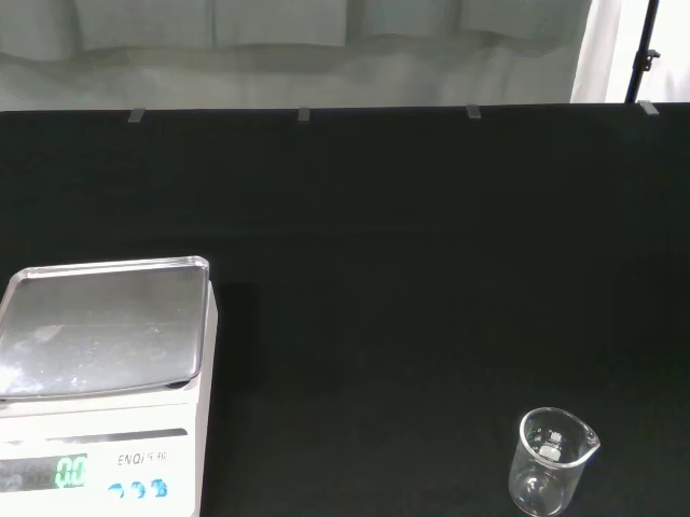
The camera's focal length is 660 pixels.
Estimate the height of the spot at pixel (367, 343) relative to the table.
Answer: About 0.0 inches
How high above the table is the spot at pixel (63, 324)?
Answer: About 2.5 inches
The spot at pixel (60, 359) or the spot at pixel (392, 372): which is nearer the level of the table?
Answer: The spot at pixel (392, 372)
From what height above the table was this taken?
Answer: About 19.5 inches
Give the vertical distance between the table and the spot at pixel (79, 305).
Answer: About 2.5 inches
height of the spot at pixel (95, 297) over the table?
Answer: About 2.5 inches
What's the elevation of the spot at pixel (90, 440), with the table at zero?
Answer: About 1.8 inches
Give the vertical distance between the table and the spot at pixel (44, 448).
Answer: About 1.8 inches
